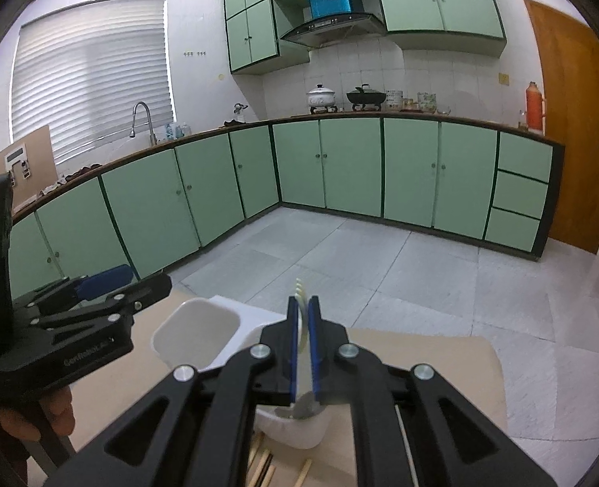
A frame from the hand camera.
Query: Is pixel <163, 283> or is pixel <246, 315> the farther one from the camera?
Result: Pixel <246, 315>.
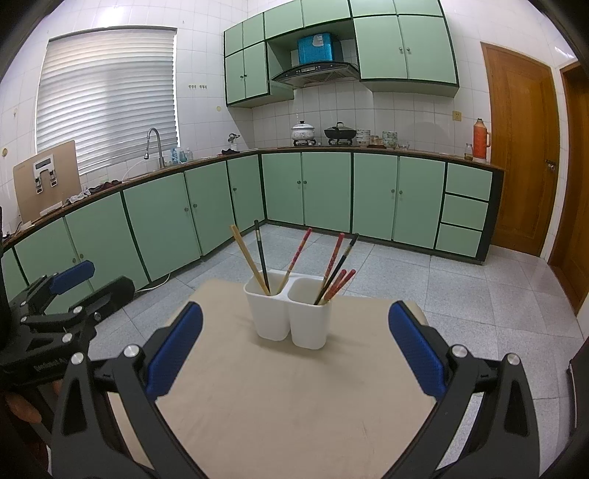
Query: Is pixel <446, 83> or is pixel <336, 227> the farther one from the camera?
Result: Pixel <336, 227>.
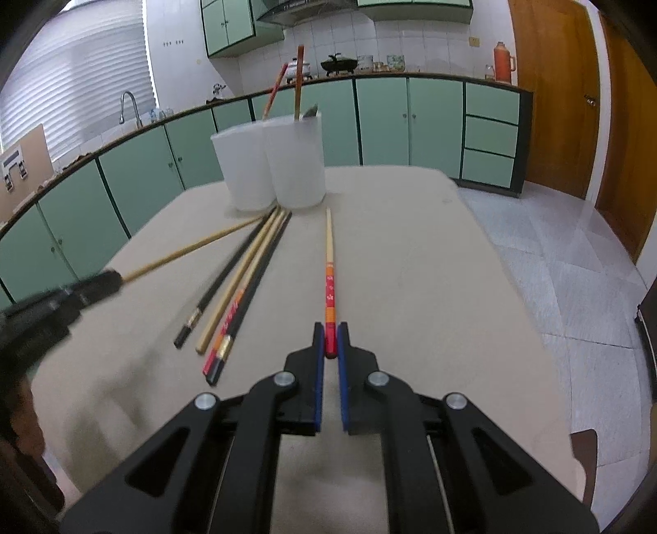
Query: Is pixel <274, 216> or is pixel <253, 307> the farther one from the camera?
Result: Pixel <274, 216>.
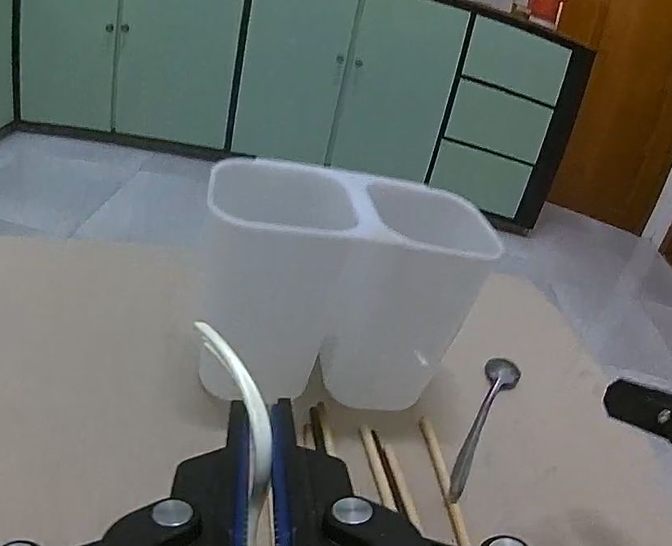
Query: Is pixel <240, 257> or is pixel <393, 149> the farther one from the camera?
Result: Pixel <393, 149>.
